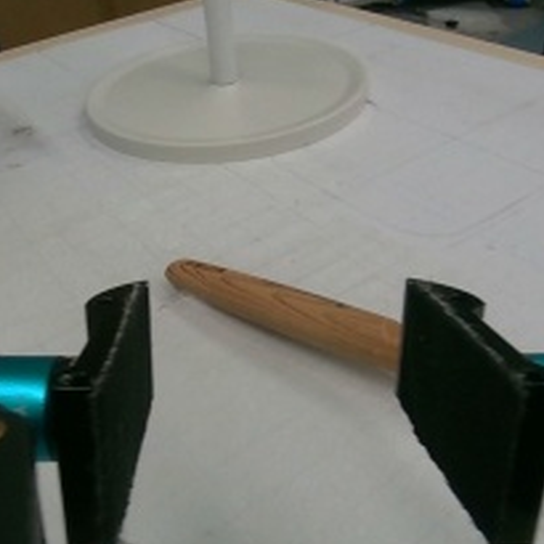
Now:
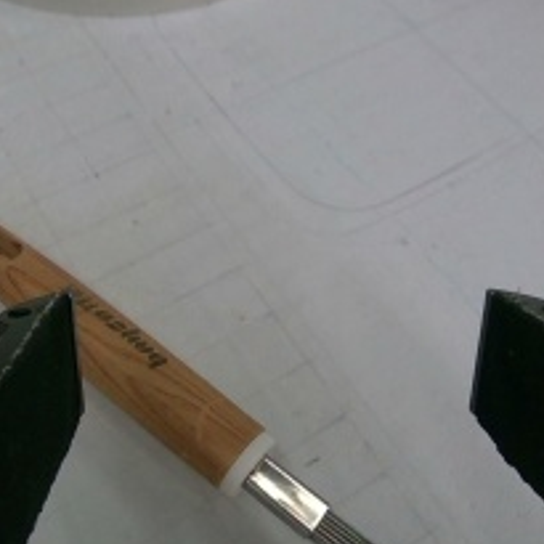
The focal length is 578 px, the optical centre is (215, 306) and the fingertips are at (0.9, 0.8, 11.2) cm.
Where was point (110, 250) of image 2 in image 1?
[279, 276]
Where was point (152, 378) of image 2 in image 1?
[343, 311]
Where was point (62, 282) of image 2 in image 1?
[259, 280]
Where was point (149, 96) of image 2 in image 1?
[282, 196]
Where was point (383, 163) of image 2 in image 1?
[459, 208]
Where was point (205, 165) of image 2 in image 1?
[332, 225]
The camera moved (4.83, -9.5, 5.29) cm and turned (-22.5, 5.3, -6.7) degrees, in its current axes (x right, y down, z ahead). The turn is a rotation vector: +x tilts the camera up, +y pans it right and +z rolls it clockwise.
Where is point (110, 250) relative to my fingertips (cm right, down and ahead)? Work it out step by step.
In image 1: (279, 276)
Lens distortion: small
Corrected for the turn = (279, 276) rotated by (22.5, -5.3, 6.7) degrees = (246, 38)
Shift in y = 38 - 250 = -212 px
Pixels from centre = 38 - 306 = -268 px
Depth = (focal length * move down - pixels from centre * move ahead) / shift = (578 * (-9.5) - (-268) * 5.29) / (-212) = (-5491 - (-1417.72)) / (-212) = -4073.28 / (-212) = 19.2 cm
Right of the camera = (x - centre x) * depth / focal length = (110 - 215) * 19.2 / 578 = -3.5 cm
Down from the camera = (y - centre y) * depth / focal length = (250 - 306) * 19.2 / 578 = -1.9 cm
From the fingertips = (right, down, depth) - fingertips = (-3.5, -1.9, 19.2) - (0.9, 0.8, 11.2) = (-4.4, -2.7, 8.0) cm
Between the fingers? no
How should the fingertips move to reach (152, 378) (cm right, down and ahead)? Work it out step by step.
In image 1: (343, 311)
Lens distortion: small
Corrected for the turn = (343, 311) rotated by (22.5, -5.3, 6.7) degrees = (307, 88)
Shift in y = 88 - 378 = -290 px
Pixels from centre = 88 - 306 = -218 px
Depth = (focal length * move down - pixels from centre * move ahead) / shift = (578 * (-9.5) - (-218) * 5.29) / (-290) = (-5491 - (-1153.22)) / (-290) = -4337.78 / (-290) = 15.0 cm
Right of the camera = (x - centre x) * depth / focal length = (152 - 215) * 15.0 / 578 = -1.6 cm
Down from the camera = (y - centre y) * depth / focal length = (378 - 306) * 15.0 / 578 = 1.9 cm
From the fingertips = (right, down, depth) - fingertips = (-1.6, 1.9, 15.0) - (0.9, 0.8, 11.2) = (-2.5, 1.1, 3.8) cm
Between the fingers? no
